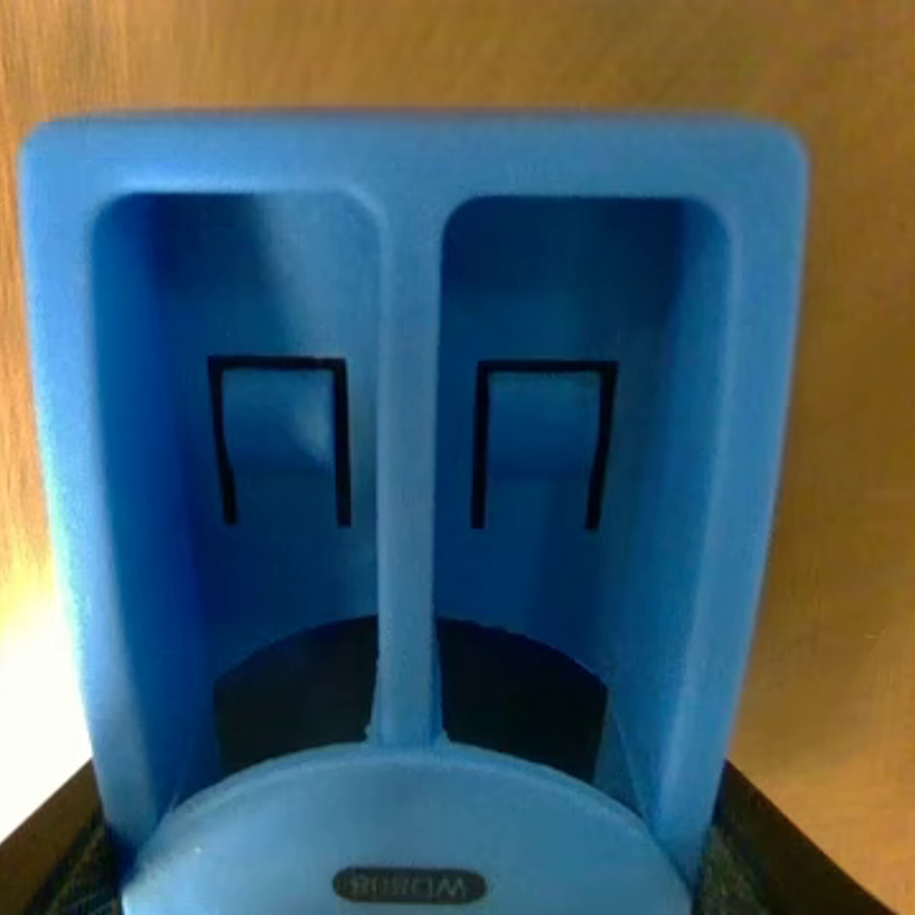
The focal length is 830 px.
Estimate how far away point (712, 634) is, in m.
0.064
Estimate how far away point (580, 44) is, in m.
0.130
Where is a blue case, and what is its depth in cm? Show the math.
Position in the image: (413, 331)
Opposite edges: (52, 514), (771, 514)
Apparent size = 771 − 52 = 719 px
Actual size ≈ 5.4 cm
Distance from the camera = focal length × actual size / apparent size = 830 × 5.4 / 719 = 6.2 cm
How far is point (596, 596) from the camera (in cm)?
7.8
